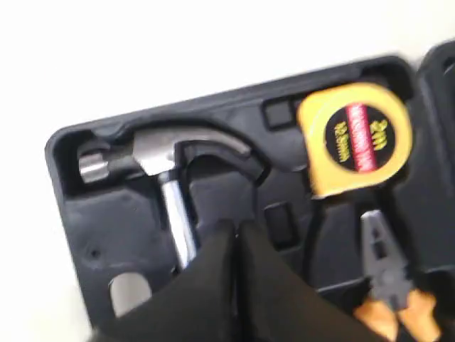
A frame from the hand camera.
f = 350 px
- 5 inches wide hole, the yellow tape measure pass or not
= yes
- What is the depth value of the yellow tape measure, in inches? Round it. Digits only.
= 7
